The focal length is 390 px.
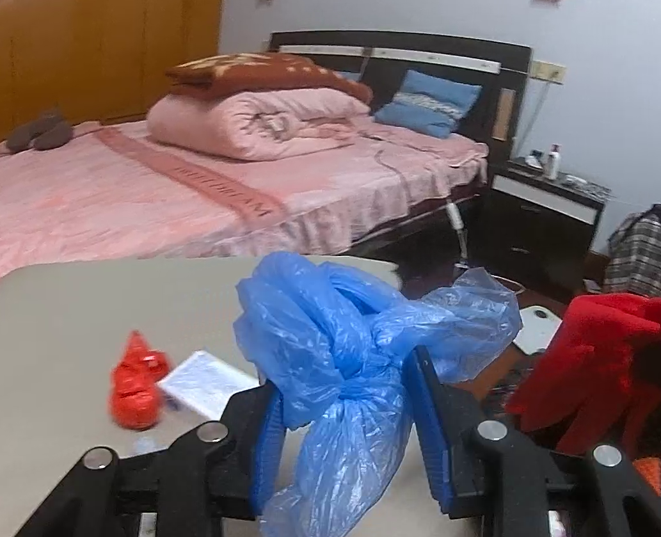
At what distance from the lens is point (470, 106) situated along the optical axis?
165.2cm

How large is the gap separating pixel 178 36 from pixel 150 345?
3.412 m

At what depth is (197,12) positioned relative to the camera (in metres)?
2.808

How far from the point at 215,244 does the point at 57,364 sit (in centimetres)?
52.0

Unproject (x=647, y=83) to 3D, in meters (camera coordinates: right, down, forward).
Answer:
(1.391, -0.811, 1.157)

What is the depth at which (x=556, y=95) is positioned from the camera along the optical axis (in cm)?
148.5

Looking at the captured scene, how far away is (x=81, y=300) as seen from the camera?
419mm

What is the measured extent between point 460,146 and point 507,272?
60.6 cm

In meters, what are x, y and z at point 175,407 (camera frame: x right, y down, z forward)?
(-0.131, 0.116, 0.296)

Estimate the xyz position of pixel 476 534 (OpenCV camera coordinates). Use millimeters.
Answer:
(102, 194, 222)

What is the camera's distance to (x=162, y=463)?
0.066 m

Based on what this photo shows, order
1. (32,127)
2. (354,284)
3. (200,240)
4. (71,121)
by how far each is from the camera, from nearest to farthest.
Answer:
(354,284), (200,240), (32,127), (71,121)

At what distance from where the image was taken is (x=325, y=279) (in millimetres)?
126

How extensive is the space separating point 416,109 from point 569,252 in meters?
0.959

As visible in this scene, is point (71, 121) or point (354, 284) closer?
point (354, 284)

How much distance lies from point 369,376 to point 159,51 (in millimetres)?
3565

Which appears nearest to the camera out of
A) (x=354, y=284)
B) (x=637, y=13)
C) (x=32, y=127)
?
(x=354, y=284)

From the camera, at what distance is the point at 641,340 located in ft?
0.431

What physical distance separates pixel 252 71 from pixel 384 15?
1.350 metres

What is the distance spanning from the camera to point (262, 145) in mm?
1186

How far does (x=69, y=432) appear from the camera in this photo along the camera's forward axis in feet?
0.859

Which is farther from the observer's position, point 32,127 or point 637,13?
point 32,127

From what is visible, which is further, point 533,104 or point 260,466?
point 533,104
